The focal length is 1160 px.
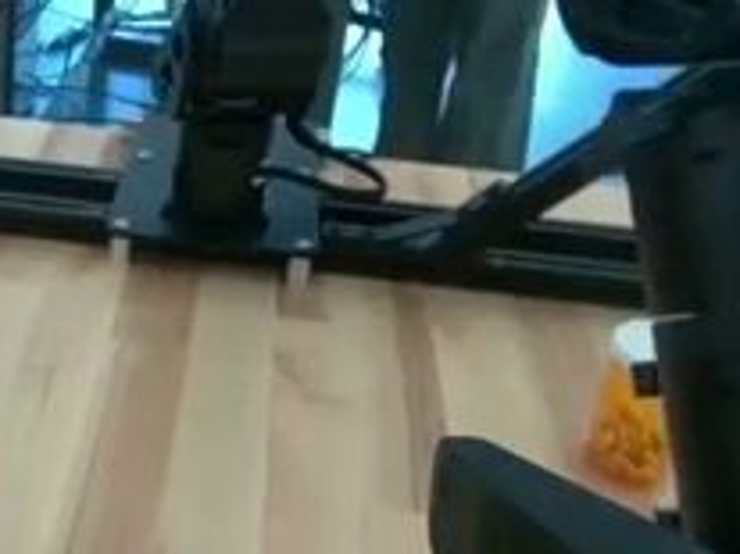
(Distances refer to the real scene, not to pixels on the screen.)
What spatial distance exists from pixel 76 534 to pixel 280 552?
8.6cm

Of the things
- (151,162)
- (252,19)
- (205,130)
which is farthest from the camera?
(151,162)

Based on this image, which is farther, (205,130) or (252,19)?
(205,130)

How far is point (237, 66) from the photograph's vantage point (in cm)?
63.9

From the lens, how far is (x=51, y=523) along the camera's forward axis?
1.554 feet

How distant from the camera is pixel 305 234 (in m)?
0.708

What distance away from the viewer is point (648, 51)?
313 mm

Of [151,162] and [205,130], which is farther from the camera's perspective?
[151,162]

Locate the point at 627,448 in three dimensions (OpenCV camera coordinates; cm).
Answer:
(11.5, 8.1, 58.3)

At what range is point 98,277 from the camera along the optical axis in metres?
0.670

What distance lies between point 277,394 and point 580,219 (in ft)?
1.054

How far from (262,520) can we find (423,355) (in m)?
0.180

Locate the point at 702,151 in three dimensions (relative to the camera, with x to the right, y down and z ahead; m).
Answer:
(0.078, -0.030, 0.309)

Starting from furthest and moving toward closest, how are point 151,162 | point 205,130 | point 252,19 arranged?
point 151,162, point 205,130, point 252,19

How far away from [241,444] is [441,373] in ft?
0.445

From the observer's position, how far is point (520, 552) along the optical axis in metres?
0.092

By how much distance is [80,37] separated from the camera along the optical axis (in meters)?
2.914

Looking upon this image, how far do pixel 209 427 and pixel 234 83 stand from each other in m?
0.201

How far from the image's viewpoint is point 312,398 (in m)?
0.596

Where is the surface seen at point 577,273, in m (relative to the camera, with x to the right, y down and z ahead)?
(0.118, -0.002, 0.743)

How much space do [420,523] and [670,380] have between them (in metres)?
0.226

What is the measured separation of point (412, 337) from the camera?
67.2 centimetres
